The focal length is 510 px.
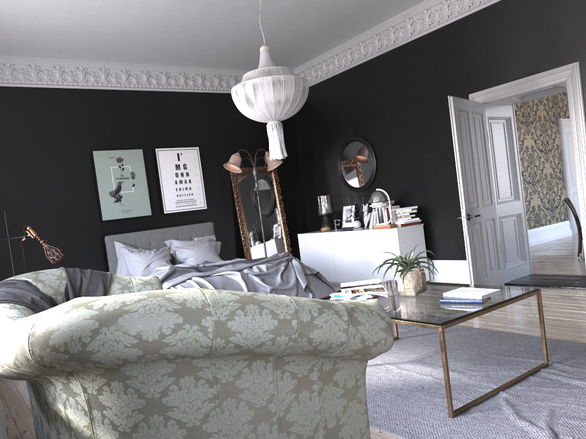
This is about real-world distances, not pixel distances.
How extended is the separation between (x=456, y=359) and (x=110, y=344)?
317 centimetres

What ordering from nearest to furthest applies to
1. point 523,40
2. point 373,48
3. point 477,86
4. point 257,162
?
point 523,40 → point 477,86 → point 373,48 → point 257,162

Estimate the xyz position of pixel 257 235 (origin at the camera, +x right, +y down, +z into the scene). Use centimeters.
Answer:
(-64, 11, 905)

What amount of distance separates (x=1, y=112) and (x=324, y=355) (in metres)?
6.89

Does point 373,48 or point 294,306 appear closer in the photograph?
point 294,306

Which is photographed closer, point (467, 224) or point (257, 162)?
point (467, 224)

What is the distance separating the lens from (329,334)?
68.5 inches

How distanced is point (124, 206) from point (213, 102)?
7.98ft

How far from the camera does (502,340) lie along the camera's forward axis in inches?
169

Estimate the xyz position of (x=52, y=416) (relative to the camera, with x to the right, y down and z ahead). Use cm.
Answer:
(-101, 79, 213)

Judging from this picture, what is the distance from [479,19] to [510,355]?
4455mm

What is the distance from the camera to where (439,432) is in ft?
9.22

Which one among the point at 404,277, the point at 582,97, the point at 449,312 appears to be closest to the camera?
the point at 449,312

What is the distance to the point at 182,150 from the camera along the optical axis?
331 inches

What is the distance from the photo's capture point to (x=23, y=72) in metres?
7.08

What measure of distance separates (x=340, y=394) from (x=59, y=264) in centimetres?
635

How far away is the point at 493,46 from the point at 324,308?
573 centimetres

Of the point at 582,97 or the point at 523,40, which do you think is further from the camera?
the point at 523,40

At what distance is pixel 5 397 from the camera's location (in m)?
4.53

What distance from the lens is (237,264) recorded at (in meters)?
6.42

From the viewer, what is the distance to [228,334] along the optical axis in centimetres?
155

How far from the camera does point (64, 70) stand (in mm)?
7396

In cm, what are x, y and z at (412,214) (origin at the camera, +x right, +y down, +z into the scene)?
(173, -22, 735)
